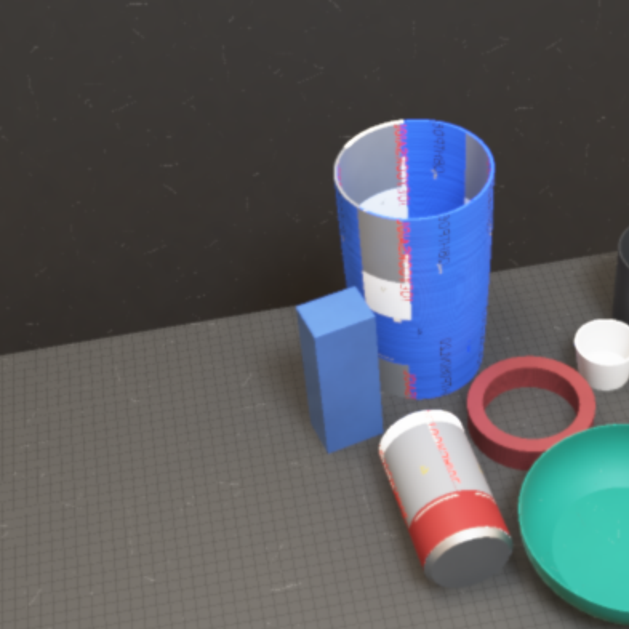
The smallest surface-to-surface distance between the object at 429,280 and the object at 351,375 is 15mm.
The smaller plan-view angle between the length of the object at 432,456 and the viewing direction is 10°.
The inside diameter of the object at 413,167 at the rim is 114mm.
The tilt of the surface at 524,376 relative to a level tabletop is 90°.
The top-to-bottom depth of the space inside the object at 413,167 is 193mm.
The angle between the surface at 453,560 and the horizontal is 90°.
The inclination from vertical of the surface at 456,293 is 2°.
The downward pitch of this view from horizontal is 44°.
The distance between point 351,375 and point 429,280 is 93mm.
